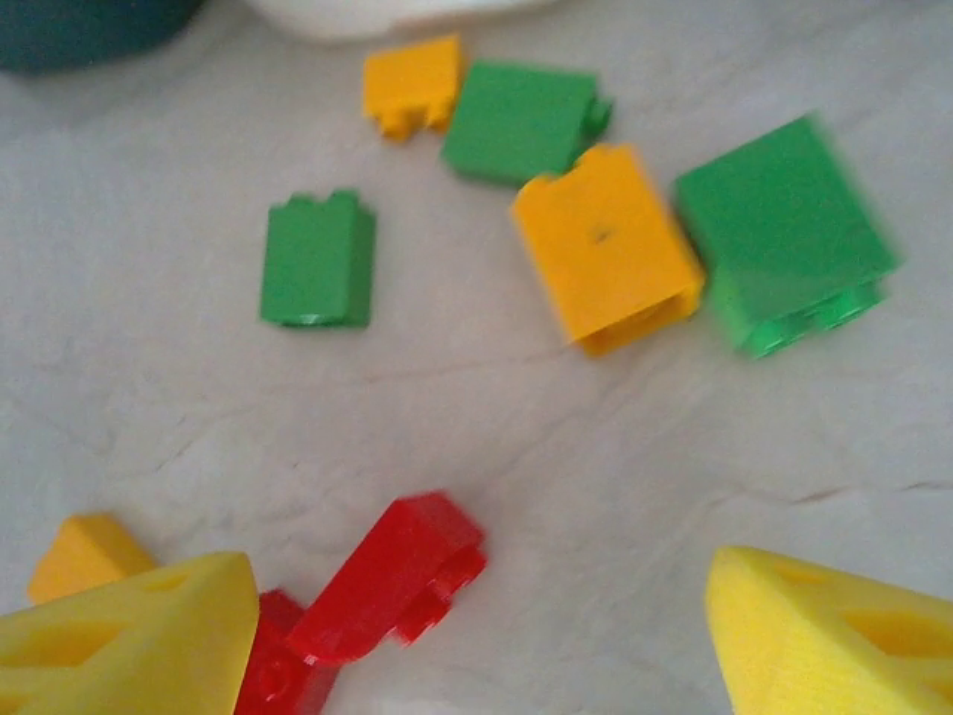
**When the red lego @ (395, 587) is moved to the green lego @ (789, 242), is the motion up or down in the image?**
up

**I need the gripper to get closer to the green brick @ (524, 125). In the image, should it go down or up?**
up

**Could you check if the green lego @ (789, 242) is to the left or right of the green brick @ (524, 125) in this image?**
right

